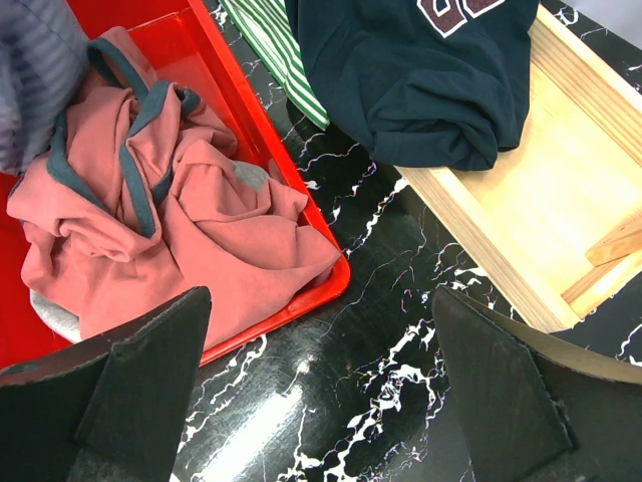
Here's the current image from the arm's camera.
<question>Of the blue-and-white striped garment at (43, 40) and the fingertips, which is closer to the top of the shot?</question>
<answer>the blue-and-white striped garment at (43, 40)</answer>
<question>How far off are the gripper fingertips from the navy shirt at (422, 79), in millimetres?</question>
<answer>264 mm</answer>
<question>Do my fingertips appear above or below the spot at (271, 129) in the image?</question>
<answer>below</answer>
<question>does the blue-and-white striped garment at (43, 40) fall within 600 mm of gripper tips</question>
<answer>yes</answer>
